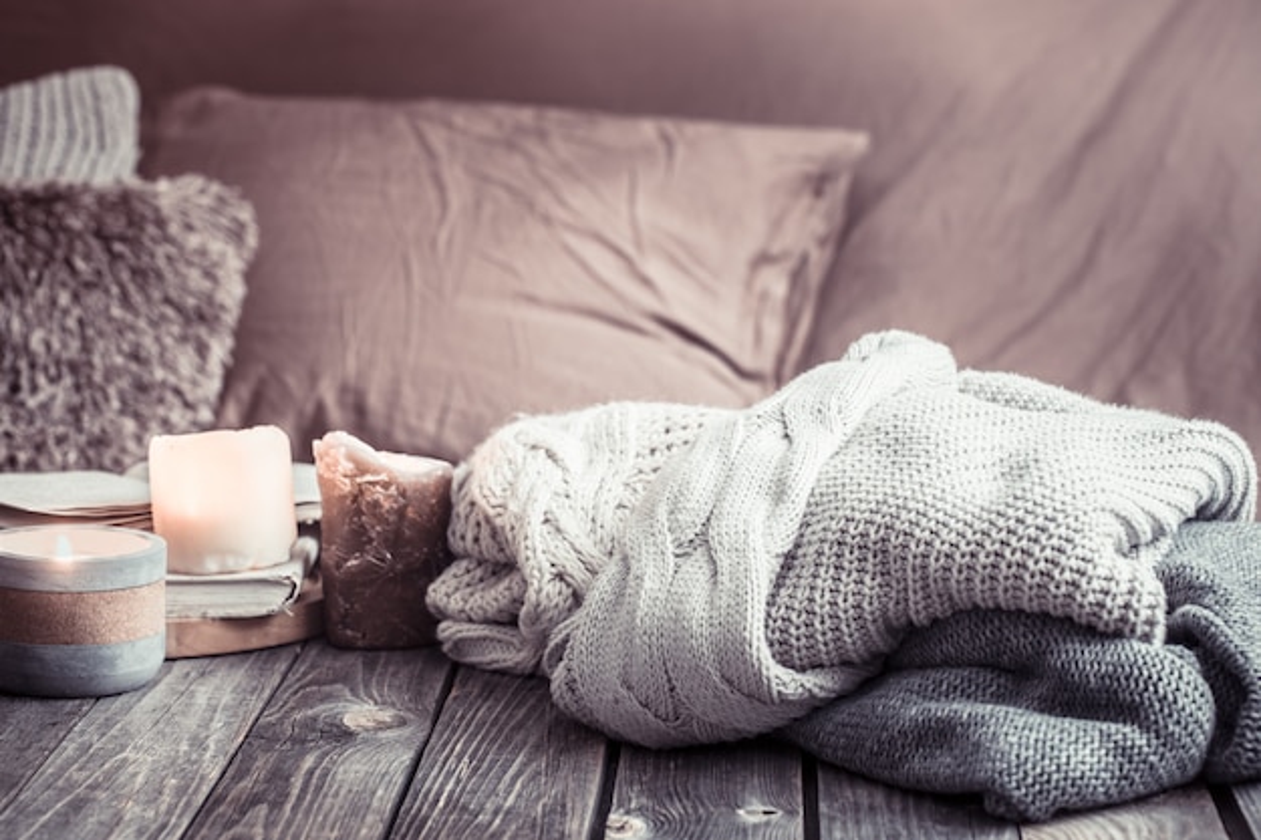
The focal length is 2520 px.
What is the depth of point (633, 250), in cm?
174.9
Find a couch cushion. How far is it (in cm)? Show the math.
Location: (508, 258)
Edge pixels: (146, 168), (828, 258)
Size in the image = sqrt((828 - 146)^2 + (258 - 168)^2) = 688 px
Physical size ≈ 47.5 cm
Depth = focal length * physical size / size in the image = 2520 * 47.5 / 688 = 174.0 cm
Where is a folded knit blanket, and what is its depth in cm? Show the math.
Location: (810, 532)
Edge pixels: (430, 599), (1251, 466)
Size in the image = sqrt((1251 - 430)^2 + (599 - 466)^2) = 832 px
Physical size ≈ 41.4 cm
Depth = focal length * physical size / size in the image = 2520 * 41.4 / 832 = 125.4 cm
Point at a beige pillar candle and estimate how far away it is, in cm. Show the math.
Location: (379, 540)
Edge pixels: (375, 450), (383, 647)
Size in the image = sqrt((383 - 375)^2 + (647 - 450)^2) = 197 px
Physical size ≈ 10.9 cm
Depth = focal length * physical size / size in the image = 2520 * 10.9 / 197 = 139.4 cm
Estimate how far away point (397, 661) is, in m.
1.387
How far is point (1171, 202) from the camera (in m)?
1.766
